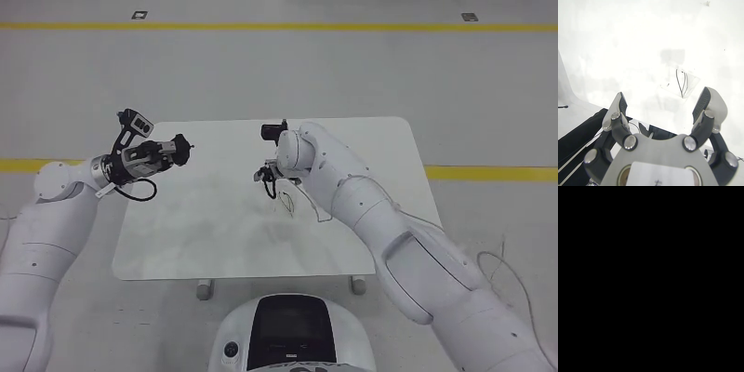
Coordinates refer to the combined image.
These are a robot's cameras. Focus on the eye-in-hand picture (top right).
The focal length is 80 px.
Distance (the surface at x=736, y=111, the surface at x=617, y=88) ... 414mm.
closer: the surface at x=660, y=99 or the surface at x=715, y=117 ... The surface at x=715, y=117.
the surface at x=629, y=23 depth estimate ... 213mm.
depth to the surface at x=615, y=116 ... 88mm.
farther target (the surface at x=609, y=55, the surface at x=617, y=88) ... The surface at x=617, y=88.
